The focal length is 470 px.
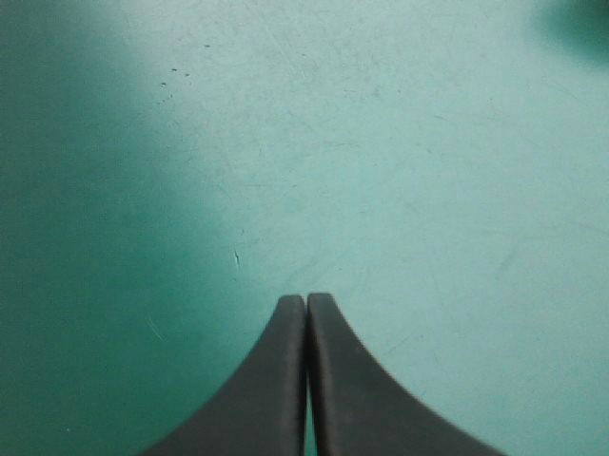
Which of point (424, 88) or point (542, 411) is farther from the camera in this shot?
point (424, 88)

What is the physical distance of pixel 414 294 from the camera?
9.75 inches

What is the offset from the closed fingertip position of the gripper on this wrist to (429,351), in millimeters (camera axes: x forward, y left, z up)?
(114, -62, -41)

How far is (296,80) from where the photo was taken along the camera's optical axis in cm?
32.1

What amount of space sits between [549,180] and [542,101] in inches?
2.28

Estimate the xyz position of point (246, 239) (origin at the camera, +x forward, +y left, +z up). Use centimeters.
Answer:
(26.9, 3.1, -2.0)

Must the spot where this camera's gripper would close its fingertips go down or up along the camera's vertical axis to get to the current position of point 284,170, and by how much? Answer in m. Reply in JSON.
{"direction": "up", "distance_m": 0.053}

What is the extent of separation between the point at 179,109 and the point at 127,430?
7.63 inches

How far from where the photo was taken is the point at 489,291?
246 mm

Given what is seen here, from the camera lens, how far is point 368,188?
10.98 inches

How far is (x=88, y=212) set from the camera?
0.285 metres

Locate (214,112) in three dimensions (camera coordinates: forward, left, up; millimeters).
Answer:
(313, 58, 62)

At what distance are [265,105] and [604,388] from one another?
9.55 inches

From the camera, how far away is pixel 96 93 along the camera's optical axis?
0.326 meters

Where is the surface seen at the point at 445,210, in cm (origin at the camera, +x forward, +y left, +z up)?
(26.9, -8.2, -0.3)

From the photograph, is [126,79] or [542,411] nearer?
[542,411]

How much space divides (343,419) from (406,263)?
196 mm

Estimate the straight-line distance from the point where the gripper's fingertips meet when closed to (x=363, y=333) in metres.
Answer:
0.129

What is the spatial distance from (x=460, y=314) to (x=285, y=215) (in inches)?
4.27

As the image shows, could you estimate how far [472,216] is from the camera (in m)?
0.266

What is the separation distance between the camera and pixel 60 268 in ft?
0.882

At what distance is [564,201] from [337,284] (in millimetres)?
136

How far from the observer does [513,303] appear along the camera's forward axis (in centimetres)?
24.2

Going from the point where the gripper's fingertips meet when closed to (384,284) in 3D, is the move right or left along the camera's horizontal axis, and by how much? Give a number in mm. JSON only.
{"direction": "right", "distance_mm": 43}
